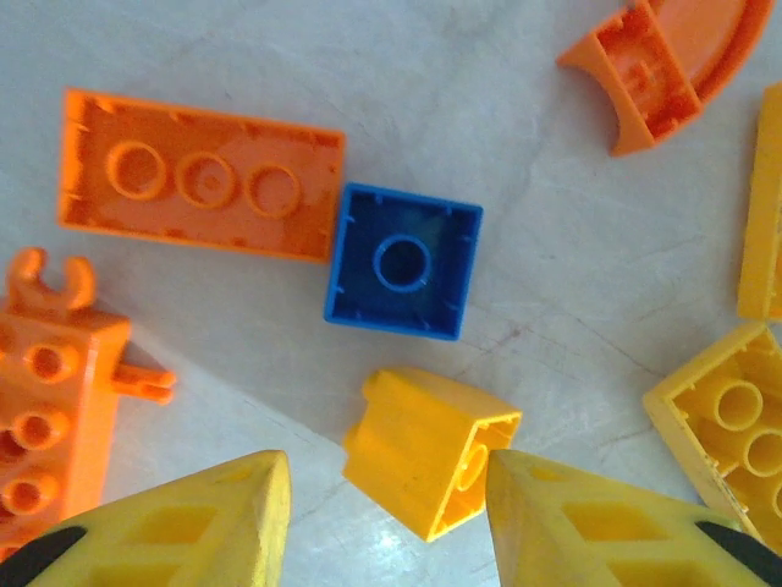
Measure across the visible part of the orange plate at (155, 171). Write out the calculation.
Physical size ≈ 3.1 cm
Edge pixels: (188, 243), (207, 111)
Apparent size = √((207 - 188)² + (243 - 111)²) = 133 px
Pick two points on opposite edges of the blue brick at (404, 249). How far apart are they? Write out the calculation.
Physical size ≈ 3.1 cm
Edge pixels: (390, 330), (414, 195)
Apparent size = √((414 - 390)² + (330 - 195)²) = 137 px
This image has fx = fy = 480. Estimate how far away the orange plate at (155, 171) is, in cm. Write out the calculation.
Distance from the camera = focal length · physical size / apparent size = 480 · 3.1 / 133 = 11.2 cm
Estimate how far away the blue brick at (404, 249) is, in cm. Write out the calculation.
Distance from the camera = focal length · physical size / apparent size = 480 · 3.1 / 137 = 10.9 cm
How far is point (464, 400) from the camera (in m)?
0.119
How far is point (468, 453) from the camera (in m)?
0.119
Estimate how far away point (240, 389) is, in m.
0.133
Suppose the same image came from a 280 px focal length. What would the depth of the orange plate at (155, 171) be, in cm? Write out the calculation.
Distance from the camera = focal length · physical size / apparent size = 280 · 3.1 / 133 = 6.5 cm
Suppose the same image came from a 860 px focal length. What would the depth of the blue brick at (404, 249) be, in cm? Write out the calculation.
Distance from the camera = focal length · physical size / apparent size = 860 · 3.1 / 137 = 19.5 cm
